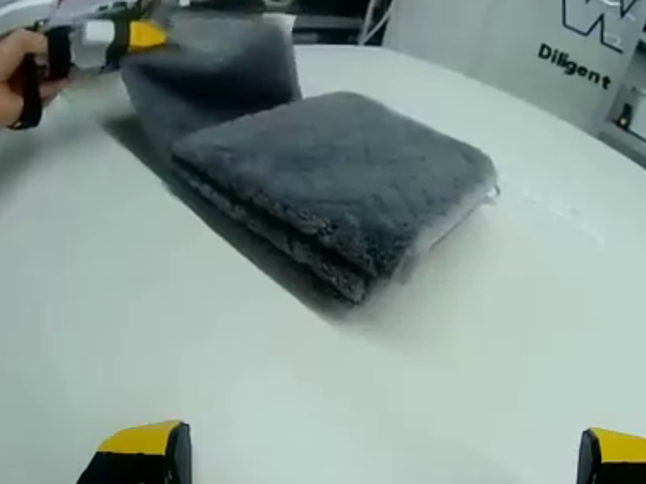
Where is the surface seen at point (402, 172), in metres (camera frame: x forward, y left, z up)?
(0.203, -0.045, 0.040)

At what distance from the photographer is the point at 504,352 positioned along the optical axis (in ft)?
0.547

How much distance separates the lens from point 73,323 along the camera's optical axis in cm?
14.9

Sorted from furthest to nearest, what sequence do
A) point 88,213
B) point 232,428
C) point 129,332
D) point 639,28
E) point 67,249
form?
point 639,28
point 88,213
point 67,249
point 129,332
point 232,428

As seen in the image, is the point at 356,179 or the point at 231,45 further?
the point at 231,45

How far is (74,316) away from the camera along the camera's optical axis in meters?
0.152

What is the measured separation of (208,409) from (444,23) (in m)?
2.789

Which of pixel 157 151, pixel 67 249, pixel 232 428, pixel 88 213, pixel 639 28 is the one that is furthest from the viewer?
pixel 639 28

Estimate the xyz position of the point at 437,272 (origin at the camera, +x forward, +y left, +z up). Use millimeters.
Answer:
(211, -69, -18)

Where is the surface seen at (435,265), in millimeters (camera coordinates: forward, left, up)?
(216, -69, -14)

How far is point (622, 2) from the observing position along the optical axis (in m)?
1.324

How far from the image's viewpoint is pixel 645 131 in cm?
134.9

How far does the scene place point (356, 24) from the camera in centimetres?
246.7

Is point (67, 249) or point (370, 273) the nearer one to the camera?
point (370, 273)

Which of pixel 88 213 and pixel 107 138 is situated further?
pixel 107 138

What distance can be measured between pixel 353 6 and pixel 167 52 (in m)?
3.281

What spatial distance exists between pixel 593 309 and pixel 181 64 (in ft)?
1.270

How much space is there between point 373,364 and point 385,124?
17.6 cm

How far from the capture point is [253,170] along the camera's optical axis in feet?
0.625

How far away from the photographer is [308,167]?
198mm

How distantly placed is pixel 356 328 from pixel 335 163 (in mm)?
92

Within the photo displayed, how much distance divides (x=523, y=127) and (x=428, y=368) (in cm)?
55.2

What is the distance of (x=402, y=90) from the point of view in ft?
1.861
